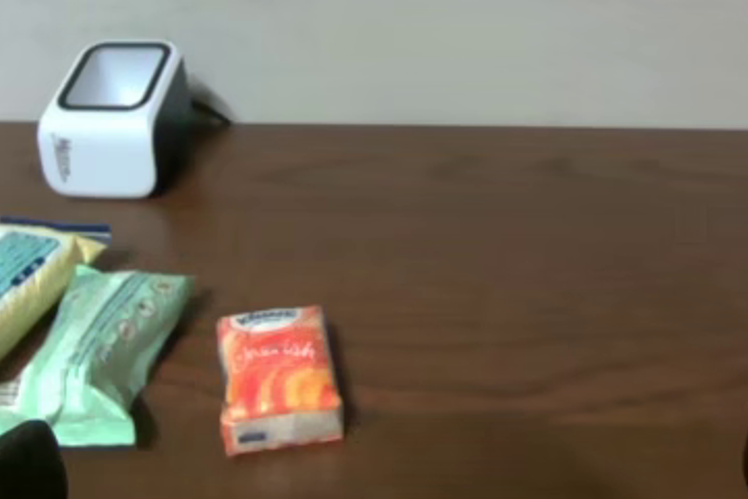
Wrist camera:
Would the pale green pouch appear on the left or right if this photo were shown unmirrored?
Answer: left
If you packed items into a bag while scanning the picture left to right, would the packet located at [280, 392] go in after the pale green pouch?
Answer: yes
